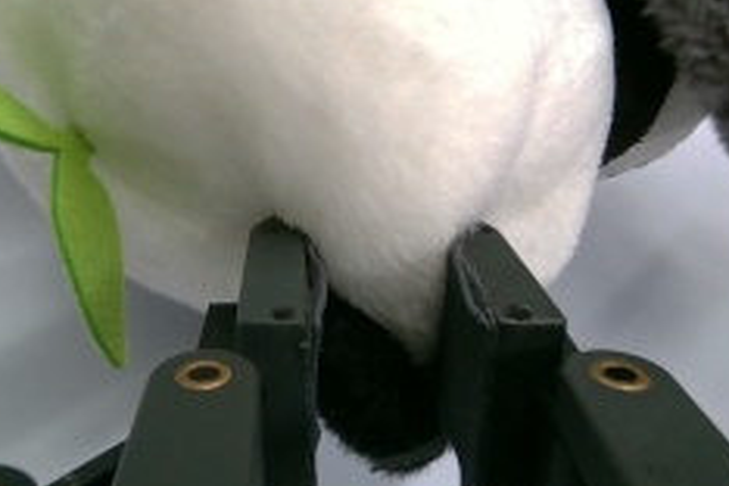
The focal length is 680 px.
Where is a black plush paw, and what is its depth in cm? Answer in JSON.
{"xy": [372, 384], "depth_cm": 9.5}
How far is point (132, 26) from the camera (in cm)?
10.1
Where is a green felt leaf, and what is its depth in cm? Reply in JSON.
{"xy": [79, 197], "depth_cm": 10.2}
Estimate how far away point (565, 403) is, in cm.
7.0
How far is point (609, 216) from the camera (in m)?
0.276
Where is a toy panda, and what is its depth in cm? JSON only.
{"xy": [331, 38], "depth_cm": 9.8}
